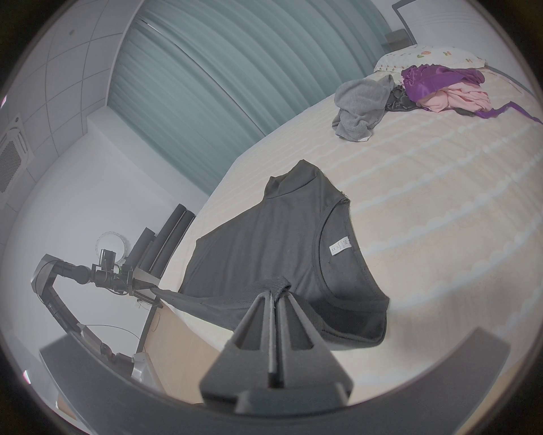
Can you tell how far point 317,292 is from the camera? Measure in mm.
It's about 180 mm away.
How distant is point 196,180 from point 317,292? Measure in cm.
My estimate is 270.8 cm.
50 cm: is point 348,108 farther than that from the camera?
no
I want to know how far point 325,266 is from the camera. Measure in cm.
Maybe 20.0 cm.
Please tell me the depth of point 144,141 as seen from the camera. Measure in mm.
That's 1787 mm.
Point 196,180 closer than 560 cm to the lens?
yes
